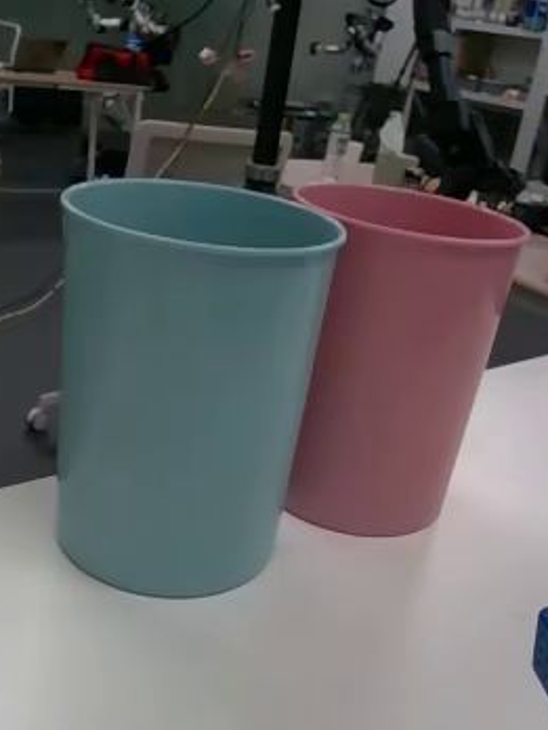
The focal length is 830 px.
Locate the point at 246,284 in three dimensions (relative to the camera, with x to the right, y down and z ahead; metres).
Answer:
(-0.014, -0.040, 0.419)

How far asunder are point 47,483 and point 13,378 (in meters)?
2.246

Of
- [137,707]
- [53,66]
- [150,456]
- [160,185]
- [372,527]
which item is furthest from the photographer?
[53,66]

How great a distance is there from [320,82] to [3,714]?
303.69 inches

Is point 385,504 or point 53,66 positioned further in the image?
point 53,66

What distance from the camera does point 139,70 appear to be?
198.11 inches

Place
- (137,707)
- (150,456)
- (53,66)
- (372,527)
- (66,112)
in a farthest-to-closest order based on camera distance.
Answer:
(66,112)
(53,66)
(372,527)
(150,456)
(137,707)

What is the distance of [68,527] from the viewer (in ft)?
1.653

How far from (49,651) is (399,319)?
287 mm

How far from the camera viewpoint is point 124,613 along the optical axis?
47.1cm

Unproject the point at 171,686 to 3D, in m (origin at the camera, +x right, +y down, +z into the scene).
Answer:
(-0.054, 0.169, 0.422)

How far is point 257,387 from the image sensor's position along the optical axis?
0.453 meters

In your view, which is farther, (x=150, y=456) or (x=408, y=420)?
(x=408, y=420)

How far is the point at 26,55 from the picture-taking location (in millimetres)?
5060

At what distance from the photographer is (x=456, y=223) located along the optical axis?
64.0cm

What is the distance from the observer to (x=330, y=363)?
54.8 cm

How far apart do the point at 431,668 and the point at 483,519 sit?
7.60 inches

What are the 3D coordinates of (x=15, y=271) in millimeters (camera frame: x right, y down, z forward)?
(-1214, -438, 3836)

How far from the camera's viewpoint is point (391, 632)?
1.612 feet

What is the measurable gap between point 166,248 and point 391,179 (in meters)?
2.147

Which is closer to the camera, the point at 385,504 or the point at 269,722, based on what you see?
the point at 269,722

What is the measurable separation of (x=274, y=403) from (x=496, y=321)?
19.0cm

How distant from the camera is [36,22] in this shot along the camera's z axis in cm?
679.2
